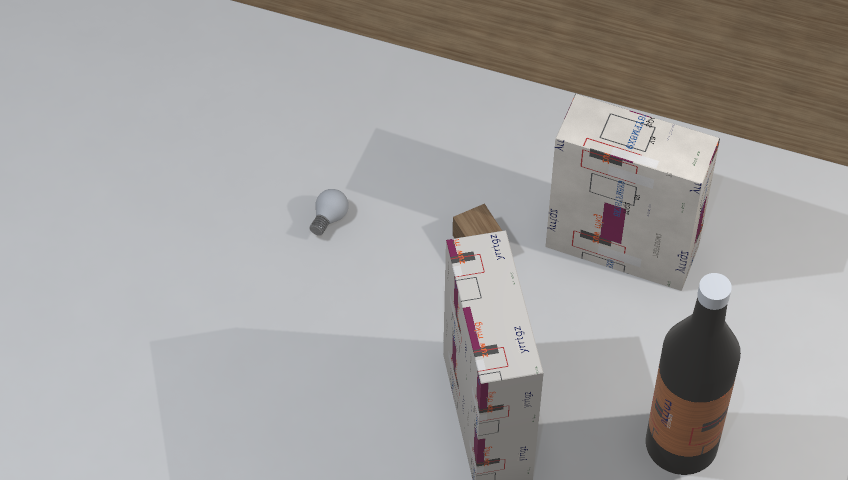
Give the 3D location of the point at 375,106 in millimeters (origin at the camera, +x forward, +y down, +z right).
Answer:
(2502, -155, -56)

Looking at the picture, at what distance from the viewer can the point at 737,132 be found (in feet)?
11.821

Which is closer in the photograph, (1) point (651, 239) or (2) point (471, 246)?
(2) point (471, 246)

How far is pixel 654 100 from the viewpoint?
3.640 m

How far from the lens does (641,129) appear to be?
2232mm

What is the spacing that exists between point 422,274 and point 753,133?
1.365 metres

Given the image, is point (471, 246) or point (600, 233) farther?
point (600, 233)

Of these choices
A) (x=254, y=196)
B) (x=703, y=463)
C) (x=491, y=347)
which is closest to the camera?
(x=491, y=347)

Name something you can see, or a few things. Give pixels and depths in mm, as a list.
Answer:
- box [629, 191]: 2251 mm

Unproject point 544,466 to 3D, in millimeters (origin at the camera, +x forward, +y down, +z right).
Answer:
(2240, 235, 125)

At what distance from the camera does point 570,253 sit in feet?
7.822

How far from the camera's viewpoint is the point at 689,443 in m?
2.179

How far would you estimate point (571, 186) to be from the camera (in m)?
2.283

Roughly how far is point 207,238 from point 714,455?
1.997ft

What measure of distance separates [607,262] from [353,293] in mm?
281

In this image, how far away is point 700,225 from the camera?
2.329m

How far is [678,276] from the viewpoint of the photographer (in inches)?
92.16

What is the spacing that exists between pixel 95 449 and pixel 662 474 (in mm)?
590
